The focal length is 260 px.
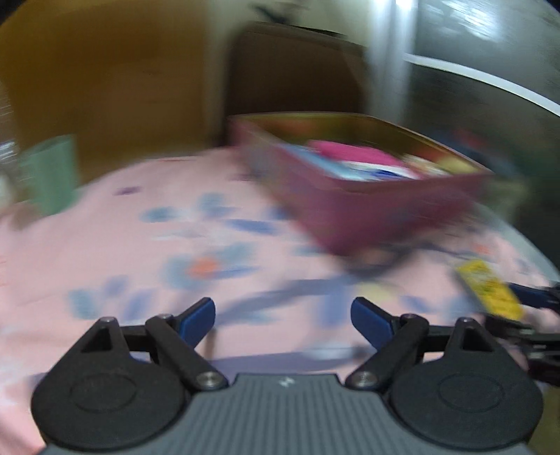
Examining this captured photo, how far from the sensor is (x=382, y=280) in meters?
0.200

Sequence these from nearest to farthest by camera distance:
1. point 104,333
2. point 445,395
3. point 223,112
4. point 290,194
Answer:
1. point 445,395
2. point 104,333
3. point 290,194
4. point 223,112

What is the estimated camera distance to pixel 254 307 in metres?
0.173

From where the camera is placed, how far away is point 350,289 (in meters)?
0.191

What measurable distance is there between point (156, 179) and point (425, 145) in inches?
17.82

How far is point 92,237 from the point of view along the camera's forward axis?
0.222 m

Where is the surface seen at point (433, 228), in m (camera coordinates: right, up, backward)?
(0.164, 0.013, -0.261)

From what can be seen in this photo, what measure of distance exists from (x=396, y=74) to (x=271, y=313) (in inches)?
25.52

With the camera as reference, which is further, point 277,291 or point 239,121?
point 239,121

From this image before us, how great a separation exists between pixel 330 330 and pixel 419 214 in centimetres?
15.6

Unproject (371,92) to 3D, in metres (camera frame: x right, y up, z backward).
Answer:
(0.215, 0.375, -0.566)

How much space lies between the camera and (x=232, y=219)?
0.832 feet

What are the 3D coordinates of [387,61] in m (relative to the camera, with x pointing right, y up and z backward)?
(0.250, 0.445, -0.506)

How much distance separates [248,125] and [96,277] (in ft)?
0.919

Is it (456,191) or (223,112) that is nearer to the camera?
(456,191)

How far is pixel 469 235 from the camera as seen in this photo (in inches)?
10.21

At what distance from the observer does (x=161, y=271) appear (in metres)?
0.193

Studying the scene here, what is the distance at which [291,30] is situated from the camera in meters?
0.380

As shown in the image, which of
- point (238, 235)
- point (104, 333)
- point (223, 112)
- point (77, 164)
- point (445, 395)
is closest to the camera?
point (445, 395)

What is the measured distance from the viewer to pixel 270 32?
0.363 metres

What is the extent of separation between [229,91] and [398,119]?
1.411 ft

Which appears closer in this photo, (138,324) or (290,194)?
(138,324)

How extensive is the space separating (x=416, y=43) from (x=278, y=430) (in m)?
0.719
